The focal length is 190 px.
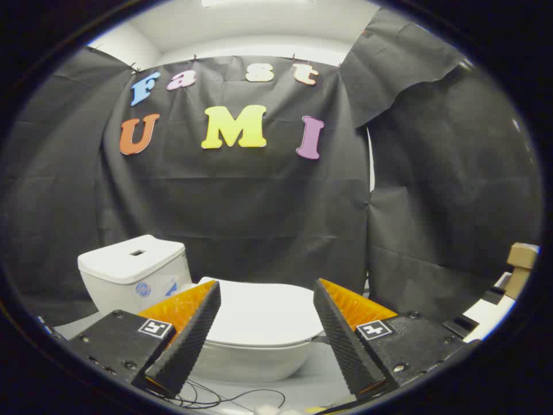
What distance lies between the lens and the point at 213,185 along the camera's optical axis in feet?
3.615

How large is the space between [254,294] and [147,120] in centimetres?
147.6

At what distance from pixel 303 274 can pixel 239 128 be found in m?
1.190

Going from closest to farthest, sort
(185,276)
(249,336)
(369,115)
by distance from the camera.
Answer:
(249,336) → (185,276) → (369,115)

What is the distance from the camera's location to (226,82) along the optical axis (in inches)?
41.67

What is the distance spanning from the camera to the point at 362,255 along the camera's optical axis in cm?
107.3

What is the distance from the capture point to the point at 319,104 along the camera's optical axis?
116.0 centimetres

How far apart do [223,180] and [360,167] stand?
2.925 ft

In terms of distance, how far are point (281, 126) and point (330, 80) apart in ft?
2.399

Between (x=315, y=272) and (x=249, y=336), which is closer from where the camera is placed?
(x=249, y=336)

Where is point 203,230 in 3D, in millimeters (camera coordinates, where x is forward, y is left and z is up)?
(1117, 465, -170)

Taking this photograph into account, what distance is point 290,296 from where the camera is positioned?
56.2 cm

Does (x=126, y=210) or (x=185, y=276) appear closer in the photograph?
(x=185, y=276)

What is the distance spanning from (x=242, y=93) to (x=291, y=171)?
773 millimetres

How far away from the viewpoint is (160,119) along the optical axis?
39.65 inches

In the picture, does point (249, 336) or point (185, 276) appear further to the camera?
point (185, 276)

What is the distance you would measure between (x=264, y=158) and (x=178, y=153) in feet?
1.875

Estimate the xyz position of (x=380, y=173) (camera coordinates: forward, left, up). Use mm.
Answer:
(1027, -660, 251)

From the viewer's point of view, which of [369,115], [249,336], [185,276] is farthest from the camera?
[369,115]

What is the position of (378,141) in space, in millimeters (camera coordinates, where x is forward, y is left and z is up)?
(1003, -663, 494)

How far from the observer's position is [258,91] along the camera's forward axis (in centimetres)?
110.0

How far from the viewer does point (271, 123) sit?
1.128 metres

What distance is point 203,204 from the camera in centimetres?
110.4
